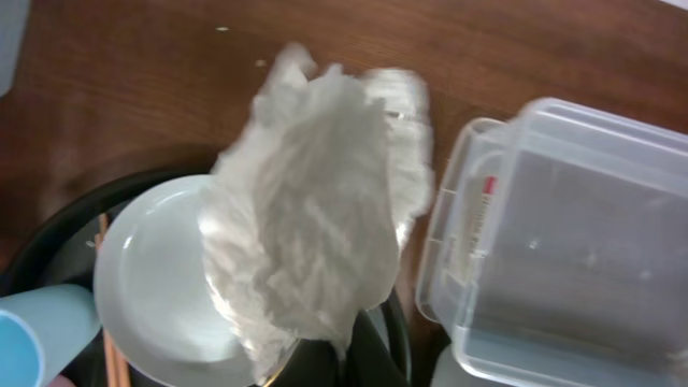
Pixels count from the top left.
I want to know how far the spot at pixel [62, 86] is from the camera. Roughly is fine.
29 centimeters
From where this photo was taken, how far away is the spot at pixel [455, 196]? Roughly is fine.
32 centimeters
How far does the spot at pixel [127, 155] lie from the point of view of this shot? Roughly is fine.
30 centimeters
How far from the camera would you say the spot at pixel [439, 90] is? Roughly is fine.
31 centimeters
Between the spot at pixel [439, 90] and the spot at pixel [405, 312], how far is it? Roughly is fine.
20 centimeters
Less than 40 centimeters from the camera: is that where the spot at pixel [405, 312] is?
Yes
